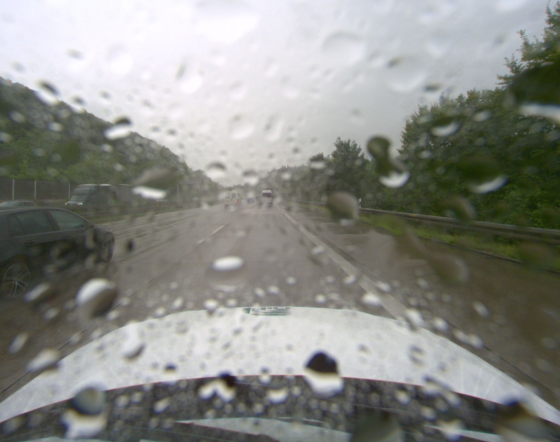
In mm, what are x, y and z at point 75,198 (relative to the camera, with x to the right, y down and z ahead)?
(-38538, -4224, 53501)

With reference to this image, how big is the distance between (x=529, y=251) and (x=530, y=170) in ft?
23.2

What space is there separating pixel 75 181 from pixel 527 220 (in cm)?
6354

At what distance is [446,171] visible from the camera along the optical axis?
16.4 metres

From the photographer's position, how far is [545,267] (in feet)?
20.5

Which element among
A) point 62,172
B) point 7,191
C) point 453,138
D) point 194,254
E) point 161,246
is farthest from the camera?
point 62,172

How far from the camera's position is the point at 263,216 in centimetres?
5000

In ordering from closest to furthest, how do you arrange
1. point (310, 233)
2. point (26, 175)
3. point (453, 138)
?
point (310, 233) → point (453, 138) → point (26, 175)

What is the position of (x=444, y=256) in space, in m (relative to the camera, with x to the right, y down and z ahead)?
(3.83, 0.80, 7.40)

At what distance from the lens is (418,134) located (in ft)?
60.2

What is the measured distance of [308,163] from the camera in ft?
199

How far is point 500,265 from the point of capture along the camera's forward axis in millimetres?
6569

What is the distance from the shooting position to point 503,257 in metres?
7.19

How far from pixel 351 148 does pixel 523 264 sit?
126 ft

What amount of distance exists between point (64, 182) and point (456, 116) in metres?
59.0

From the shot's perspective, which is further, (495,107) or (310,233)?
(495,107)

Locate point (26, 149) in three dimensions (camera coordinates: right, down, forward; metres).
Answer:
(-48.06, -13.24, 52.52)

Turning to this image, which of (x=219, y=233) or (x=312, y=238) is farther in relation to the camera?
(x=219, y=233)

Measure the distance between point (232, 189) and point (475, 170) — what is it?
90.3ft

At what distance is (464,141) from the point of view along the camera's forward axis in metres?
14.6

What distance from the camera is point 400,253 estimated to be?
7932 mm

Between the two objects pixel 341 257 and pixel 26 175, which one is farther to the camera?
pixel 26 175

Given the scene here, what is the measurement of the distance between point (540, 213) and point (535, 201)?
48.7 inches
